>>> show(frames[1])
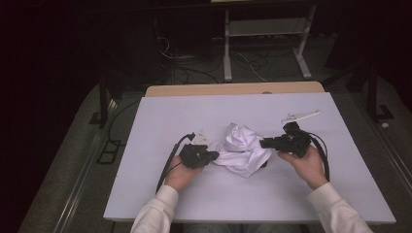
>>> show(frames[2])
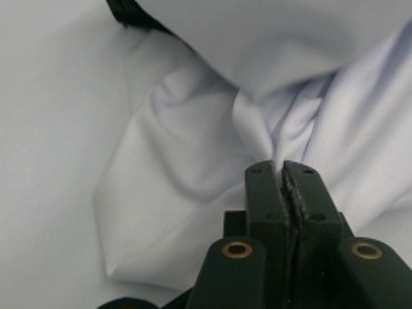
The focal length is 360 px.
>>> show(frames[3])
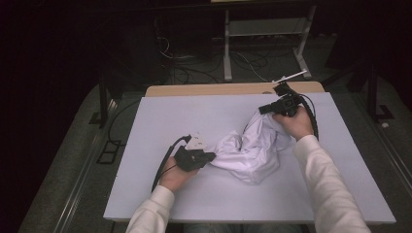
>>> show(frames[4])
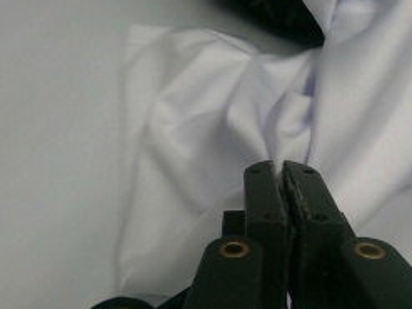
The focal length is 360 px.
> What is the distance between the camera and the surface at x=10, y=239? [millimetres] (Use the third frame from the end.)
142 mm or so.
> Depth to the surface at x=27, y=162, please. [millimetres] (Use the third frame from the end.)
Around 159 mm.
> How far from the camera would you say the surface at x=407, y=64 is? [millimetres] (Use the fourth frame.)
Somewhere near 131 mm.
